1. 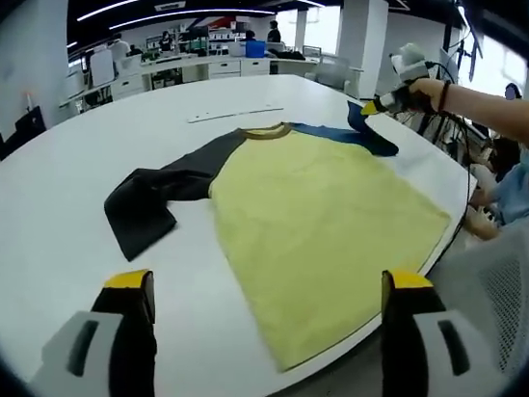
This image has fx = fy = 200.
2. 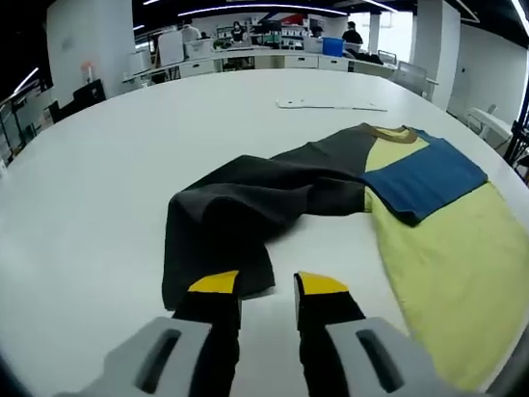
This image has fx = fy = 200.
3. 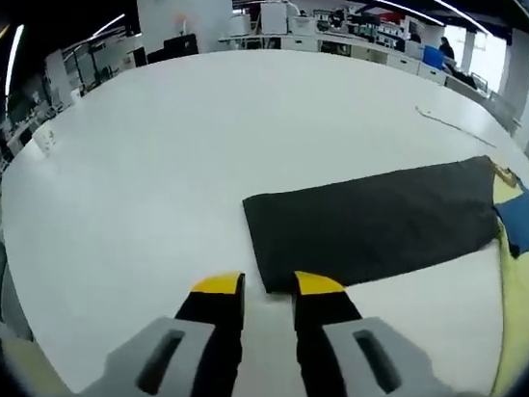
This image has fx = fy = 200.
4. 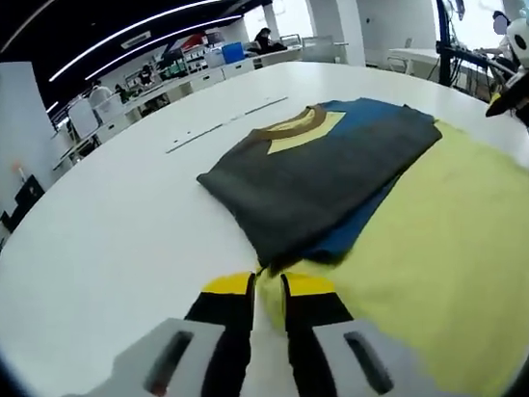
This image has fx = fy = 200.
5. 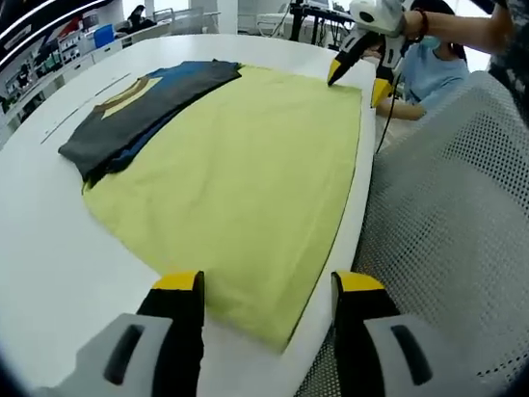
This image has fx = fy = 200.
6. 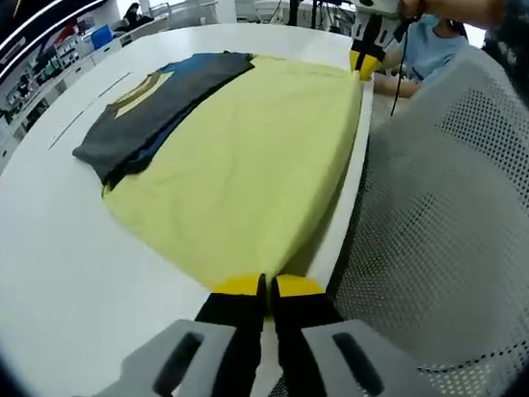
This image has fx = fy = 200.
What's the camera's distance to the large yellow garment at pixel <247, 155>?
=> about 18.9 cm
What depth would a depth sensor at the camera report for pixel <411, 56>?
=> about 54.8 cm
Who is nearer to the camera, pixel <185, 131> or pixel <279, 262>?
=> pixel <279, 262>
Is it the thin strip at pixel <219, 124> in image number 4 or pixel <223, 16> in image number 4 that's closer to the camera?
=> the thin strip at pixel <219, 124> in image number 4
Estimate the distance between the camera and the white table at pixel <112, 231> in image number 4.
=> about 21.8 cm
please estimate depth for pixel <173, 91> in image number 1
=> about 77.5 cm
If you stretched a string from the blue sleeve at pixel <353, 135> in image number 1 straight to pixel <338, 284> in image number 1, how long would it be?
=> about 39.1 cm
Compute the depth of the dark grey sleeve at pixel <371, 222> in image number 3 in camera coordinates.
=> about 16.3 cm
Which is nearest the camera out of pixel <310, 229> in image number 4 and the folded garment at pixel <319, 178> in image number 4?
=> pixel <310, 229> in image number 4
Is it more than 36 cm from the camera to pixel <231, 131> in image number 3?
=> no
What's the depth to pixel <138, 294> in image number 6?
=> about 12.8 cm
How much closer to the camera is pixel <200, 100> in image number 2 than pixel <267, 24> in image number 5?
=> 167.0 cm
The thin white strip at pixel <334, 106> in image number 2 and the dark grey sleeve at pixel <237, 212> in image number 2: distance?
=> about 37.8 cm
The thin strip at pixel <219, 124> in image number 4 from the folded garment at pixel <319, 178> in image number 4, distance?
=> about 26.8 cm
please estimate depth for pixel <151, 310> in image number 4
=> about 13.2 cm
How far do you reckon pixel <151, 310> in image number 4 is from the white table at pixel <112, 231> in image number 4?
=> about 15.1 cm
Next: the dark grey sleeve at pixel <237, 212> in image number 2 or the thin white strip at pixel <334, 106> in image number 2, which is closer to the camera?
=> the dark grey sleeve
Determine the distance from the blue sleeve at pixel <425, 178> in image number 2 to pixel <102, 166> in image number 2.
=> about 51.7 cm
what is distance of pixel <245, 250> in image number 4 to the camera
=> about 16.0 cm
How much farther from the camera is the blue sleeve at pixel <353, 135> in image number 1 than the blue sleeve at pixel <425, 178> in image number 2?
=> 24.4 cm
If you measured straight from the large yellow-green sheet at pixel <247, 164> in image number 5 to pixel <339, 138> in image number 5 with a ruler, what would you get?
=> about 11.4 cm
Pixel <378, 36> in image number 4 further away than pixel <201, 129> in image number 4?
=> yes
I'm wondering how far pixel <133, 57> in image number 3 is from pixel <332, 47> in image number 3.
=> about 396.9 cm
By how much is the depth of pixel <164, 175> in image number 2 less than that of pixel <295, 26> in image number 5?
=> 43.8 cm
